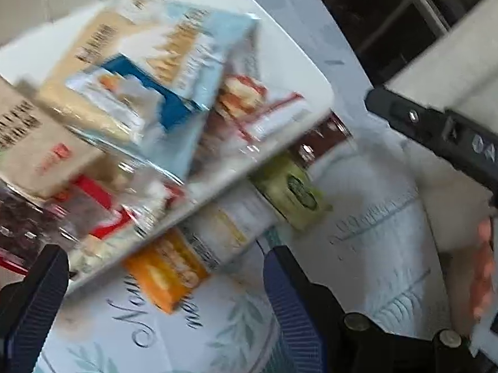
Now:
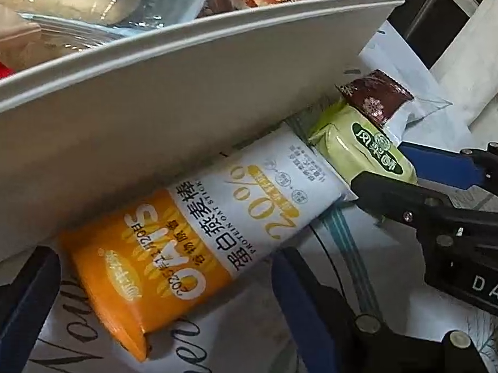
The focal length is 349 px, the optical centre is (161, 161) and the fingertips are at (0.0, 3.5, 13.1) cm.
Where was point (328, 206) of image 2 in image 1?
[265, 229]
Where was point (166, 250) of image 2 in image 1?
[178, 263]
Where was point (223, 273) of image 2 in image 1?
[205, 272]
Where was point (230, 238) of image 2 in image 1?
[207, 254]
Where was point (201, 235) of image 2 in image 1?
[194, 253]
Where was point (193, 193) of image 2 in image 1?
[188, 231]
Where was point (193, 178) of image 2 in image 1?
[190, 222]
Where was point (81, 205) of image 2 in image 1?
[136, 249]
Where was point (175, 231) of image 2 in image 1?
[181, 253]
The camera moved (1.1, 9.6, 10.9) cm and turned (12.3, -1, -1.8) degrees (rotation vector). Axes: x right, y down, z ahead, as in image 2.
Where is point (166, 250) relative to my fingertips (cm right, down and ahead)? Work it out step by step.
Same point in image 1: (178, 263)
Lens distortion: small
Corrected for the turn = (178, 263) rotated by (-12.3, 1, 1.8) degrees = (181, 352)
Parallax in y = 352 − 250 = 102 px
Pixels from centre = 352 − 161 = 191 px
Depth = (focal length × move down − pixels from centre × move ahead) / parallax = (349 × 9.6 − 191 × 10.9) / 102 = (3350.4 − 2081.9) / 102 = 1268.5 / 102 = 12.4 cm
Right of the camera = (x − centre x) × depth / focal length = (166 − 161) × 12.4 / 349 = 0.2 cm
Down from the camera = (y − centre y) × depth / focal length = (250 − 161) × 12.4 / 349 = 3.2 cm
Offset = (right, down, depth) − fingertips = (0.2, 3.2, 12.4) − (0.0, 3.5, 13.1) = (0.2, -0.3, -0.7) cm
Between the fingers? yes
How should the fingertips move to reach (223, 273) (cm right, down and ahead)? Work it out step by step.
Same point in image 1: (205, 272)
Lens distortion: too large to triangulate
Estimated depth ≈ 11.6 cm
Right of the camera ≈ 2.2 cm
Down from the camera ≈ 3.9 cm
Offset = (right, down, depth) − fingertips = (2.2, 3.9, 11.6) − (0.0, 3.5, 13.1) = (2.2, 0.4, -1.5) cm
Between the fingers? maybe
